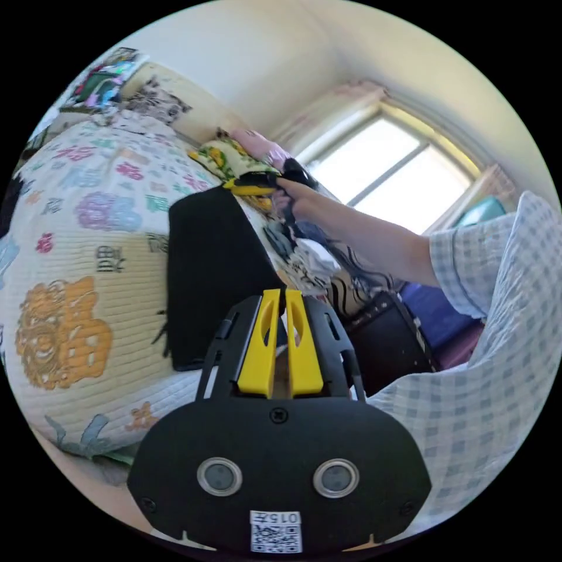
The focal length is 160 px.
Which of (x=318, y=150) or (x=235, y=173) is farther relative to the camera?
(x=318, y=150)

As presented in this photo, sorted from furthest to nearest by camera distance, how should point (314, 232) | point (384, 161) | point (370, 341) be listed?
point (384, 161) > point (314, 232) > point (370, 341)

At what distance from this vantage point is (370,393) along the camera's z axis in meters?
0.65

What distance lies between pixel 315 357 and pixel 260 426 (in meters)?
0.04

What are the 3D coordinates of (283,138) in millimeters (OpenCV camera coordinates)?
(3, -1572, 1323)

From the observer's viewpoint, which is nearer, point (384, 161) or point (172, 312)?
point (172, 312)

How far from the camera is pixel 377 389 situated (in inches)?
25.17

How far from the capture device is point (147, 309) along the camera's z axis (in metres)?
0.21

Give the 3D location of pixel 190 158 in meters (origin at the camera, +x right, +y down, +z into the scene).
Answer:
(-0.646, -0.899, 0.831)

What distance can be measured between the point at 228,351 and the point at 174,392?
0.19 metres

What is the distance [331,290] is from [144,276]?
0.96 m

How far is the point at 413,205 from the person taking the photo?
1130mm

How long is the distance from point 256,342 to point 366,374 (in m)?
0.82

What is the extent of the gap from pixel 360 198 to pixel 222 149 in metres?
1.28

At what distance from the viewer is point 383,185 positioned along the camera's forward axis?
1224 mm

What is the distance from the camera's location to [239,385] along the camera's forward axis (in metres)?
0.06

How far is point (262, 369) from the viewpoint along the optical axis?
0.07 m

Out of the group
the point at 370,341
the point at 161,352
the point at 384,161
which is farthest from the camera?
the point at 384,161

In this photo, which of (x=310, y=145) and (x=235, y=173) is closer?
(x=235, y=173)

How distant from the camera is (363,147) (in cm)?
121.8

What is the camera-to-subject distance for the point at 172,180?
1.616 ft

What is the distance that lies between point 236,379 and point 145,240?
14.71 inches

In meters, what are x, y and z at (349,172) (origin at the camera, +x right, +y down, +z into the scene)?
(0.670, -1.148, 1.349)
